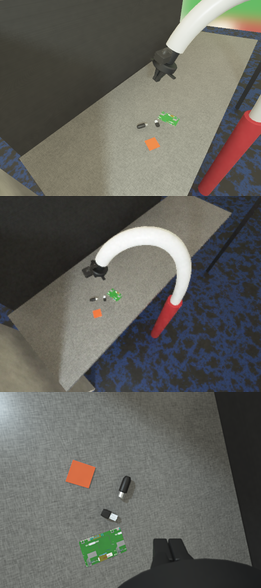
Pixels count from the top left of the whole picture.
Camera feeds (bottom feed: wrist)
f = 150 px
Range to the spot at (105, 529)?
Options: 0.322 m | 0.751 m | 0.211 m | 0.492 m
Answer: 0.322 m
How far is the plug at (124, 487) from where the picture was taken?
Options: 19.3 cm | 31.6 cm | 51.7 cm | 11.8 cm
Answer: 31.6 cm
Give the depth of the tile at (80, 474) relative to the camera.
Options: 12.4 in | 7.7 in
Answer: 12.4 in
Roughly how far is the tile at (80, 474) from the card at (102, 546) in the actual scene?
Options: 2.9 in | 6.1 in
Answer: 6.1 in
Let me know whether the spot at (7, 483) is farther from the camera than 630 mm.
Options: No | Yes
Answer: No
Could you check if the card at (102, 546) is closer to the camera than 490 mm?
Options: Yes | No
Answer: Yes
